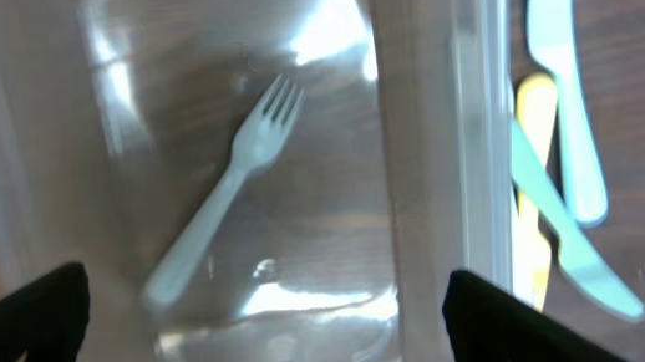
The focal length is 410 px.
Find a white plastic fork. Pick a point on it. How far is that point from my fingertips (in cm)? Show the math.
Where the fingertips would meet: pixel (264, 282), depth ≈ 9.5 cm
White plastic fork: pixel (260, 138), depth ≈ 24.2 cm
Forward = object depth - fingertip depth = 24.2 - 9.5 = 14.7 cm
Right of the fingertips ≈ -0.4 cm
Down from the fingertips ≈ -3.4 cm
Distance = √(forward² + right² + down²) = √(14.7² + (-0.4)² + (-3.4)²) = 15.1 cm
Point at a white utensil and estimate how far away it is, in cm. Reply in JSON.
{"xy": [550, 24], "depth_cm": 22.2}
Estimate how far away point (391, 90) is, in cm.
23.6
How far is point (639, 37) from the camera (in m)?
0.231
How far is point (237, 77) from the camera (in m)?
0.234
